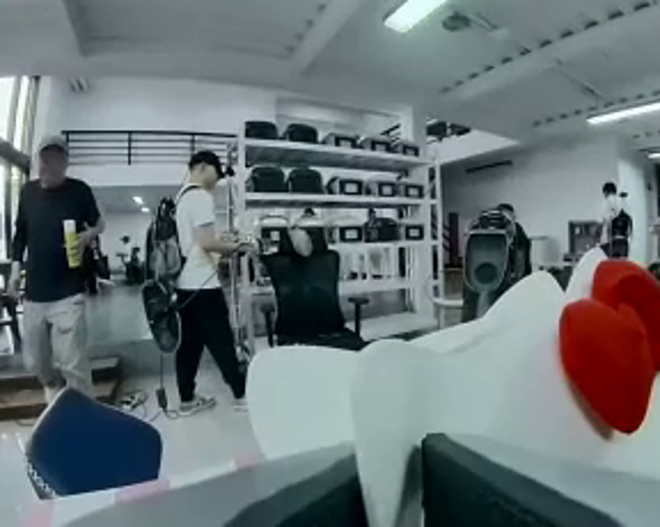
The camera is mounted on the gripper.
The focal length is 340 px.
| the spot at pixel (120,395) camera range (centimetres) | 249 |
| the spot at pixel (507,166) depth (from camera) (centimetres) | 543 |
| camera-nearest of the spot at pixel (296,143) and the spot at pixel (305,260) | spot at pixel (305,260) |
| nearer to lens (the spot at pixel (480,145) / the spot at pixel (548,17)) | spot at pixel (548,17) |
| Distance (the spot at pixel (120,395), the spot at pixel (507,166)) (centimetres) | 619 |
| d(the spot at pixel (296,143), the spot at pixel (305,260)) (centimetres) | 110 |
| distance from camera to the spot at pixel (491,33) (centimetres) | 231 |
